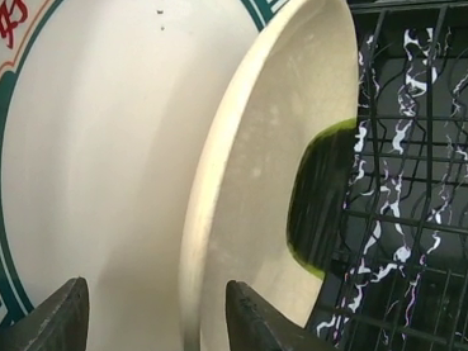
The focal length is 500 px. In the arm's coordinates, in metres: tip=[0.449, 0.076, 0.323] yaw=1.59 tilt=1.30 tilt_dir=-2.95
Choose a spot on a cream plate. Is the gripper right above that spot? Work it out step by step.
Cream plate: at (288, 105)
Spot straight below the gripper: (205, 310)
Error right in the image ≈ 0.033 m
Error up in the image ≈ 0.077 m
Image right, in the arm's axes = (cos(yaw), sin(yaw)) = (cos(1.59), sin(1.59)) = (-0.019, 1.000)
Image up, in the arm's axes = (-sin(yaw), cos(yaw)) = (-1.000, -0.019)
Move = error right · image right + error up · image up = 0.033 · (-0.019, 1.000) + 0.077 · (-1.000, -0.019) = (-0.078, 0.032) m
Target = tip + move = (0.449, 0.076) + (-0.078, 0.032) = (0.371, 0.108) m
Length of the move = √((-0.078)² + 0.032²) = 0.084 m
Lined up (within 0.02 m)? 0.084 ≥ 0.02, so no
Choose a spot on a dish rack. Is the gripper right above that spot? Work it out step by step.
Dish rack: at (447, 289)
Spot straight below the gripper: (205, 310)
Error right in the image ≈ 0.070 m
Error up in the image ≈ 0.064 m
Image right, in the arm's axes = (cos(yaw), sin(yaw)) = (cos(1.59), sin(1.59)) = (-0.019, 1.000)
Image up, in the arm's axes = (-sin(yaw), cos(yaw)) = (-1.000, -0.019)
Move = error right · image right + error up · image up = 0.070 · (-0.019, 1.000) + 0.064 · (-1.000, -0.019) = (-0.065, 0.069) m
Target = tip + move = (0.449, 0.076) + (-0.065, 0.069) = (0.384, 0.145) m
Length of the move = √((-0.065)² + 0.069²) = 0.095 m
Lined up (within 0.02 m)? 0.095 ≥ 0.02, so no
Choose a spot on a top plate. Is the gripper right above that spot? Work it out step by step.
Top plate: at (94, 38)
Spot straight below the gripper: (205, 310)
Error right in the image ≈ -0.001 m
Error up in the image ≈ 0.067 m
Image right, in the arm's axes = (cos(yaw), sin(yaw)) = (cos(1.59), sin(1.59)) = (-0.019, 1.000)
Image up, in the arm's axes = (-sin(yaw), cos(yaw)) = (-1.000, -0.019)
Move = error right · image right + error up · image up = -0.001 · (-0.019, 1.000) + 0.067 · (-1.000, -0.019) = (-0.067, -0.002) m
Target = tip + move = (0.449, 0.076) + (-0.067, -0.002) = (0.382, 0.074) m
Length of the move = √((-0.067)² + (-0.002)²) = 0.067 m
Lined up (within 0.02 m)? 0.067 ≥ 0.02, so no
